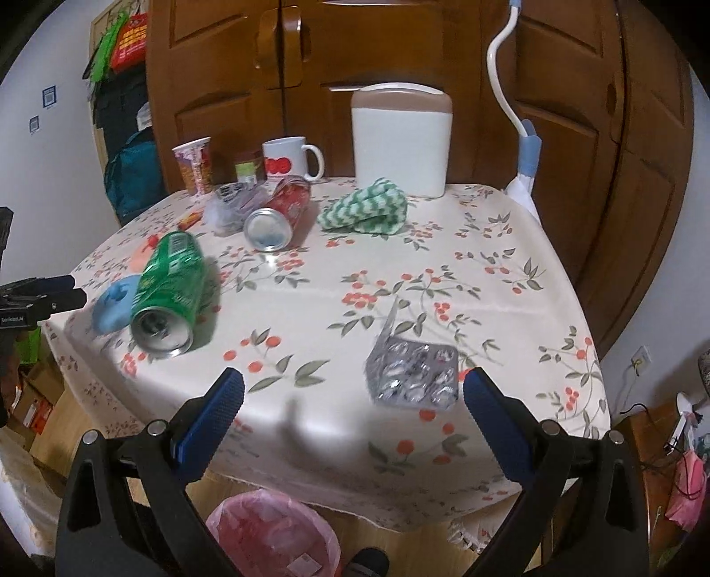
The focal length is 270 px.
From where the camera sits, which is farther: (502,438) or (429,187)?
(429,187)

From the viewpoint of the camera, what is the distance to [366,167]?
42.4cm

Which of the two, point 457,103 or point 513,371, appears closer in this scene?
point 513,371

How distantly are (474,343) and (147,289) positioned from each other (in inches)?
11.14

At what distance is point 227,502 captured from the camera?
1.401 feet

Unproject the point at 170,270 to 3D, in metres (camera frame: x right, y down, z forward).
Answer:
(-0.176, -0.023, 0.223)

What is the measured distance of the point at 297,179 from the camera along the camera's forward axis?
1.160ft

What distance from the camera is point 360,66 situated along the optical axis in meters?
0.38

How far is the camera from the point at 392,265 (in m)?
0.28

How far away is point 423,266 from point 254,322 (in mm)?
172

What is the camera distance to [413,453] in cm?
14.0

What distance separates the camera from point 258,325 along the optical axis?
218 mm

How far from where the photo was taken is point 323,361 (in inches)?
7.45

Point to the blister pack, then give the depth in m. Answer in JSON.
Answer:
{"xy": [413, 373], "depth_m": 0.178}

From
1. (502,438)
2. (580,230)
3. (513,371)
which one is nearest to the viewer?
(502,438)

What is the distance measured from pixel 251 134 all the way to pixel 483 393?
2.058 ft

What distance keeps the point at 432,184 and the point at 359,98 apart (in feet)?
0.61

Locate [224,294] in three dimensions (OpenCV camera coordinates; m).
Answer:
(-0.125, 0.000, 0.250)
